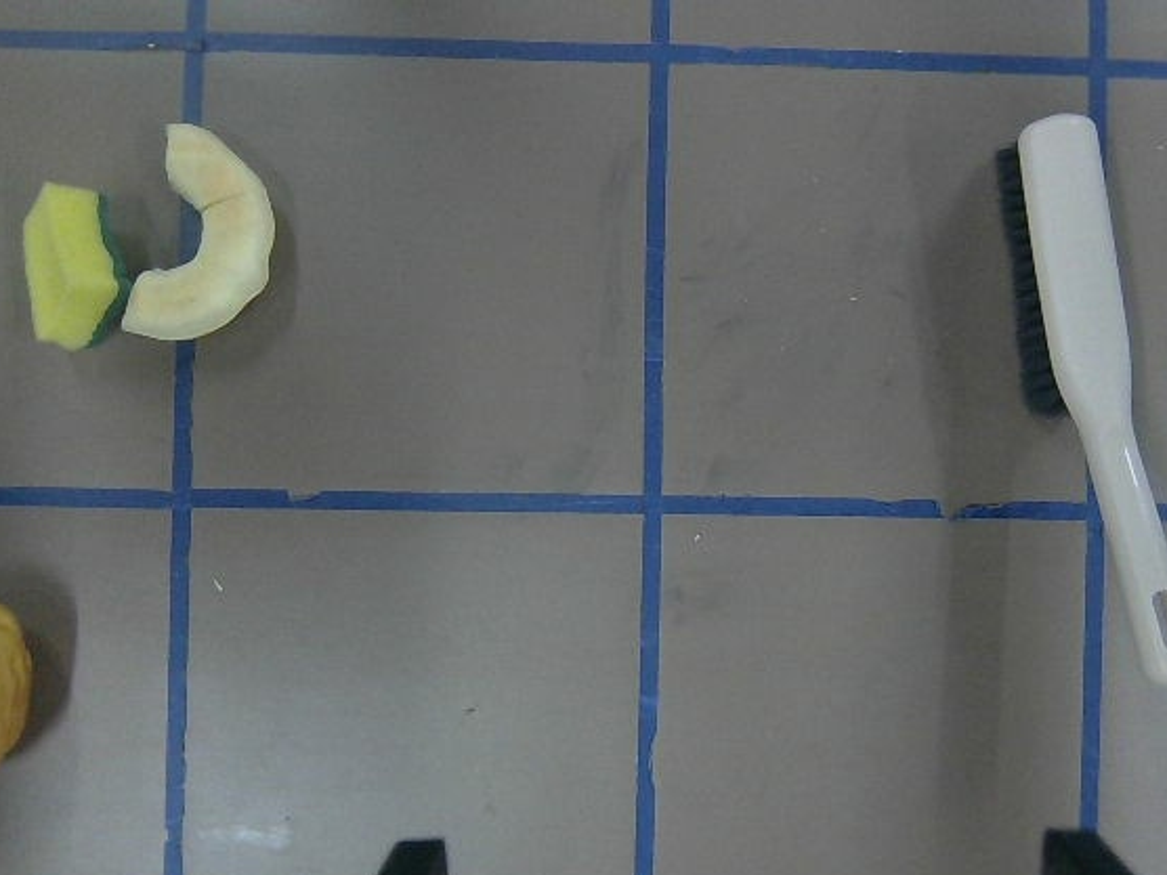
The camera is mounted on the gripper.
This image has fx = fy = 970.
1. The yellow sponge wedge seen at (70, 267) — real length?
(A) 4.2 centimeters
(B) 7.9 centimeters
(B)
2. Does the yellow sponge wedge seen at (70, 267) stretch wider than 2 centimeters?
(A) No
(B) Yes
(B)
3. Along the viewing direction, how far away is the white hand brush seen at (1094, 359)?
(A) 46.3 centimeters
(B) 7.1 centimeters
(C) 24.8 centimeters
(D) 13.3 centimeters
(A)
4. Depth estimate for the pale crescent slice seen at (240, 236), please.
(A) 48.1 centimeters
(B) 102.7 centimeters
(A)
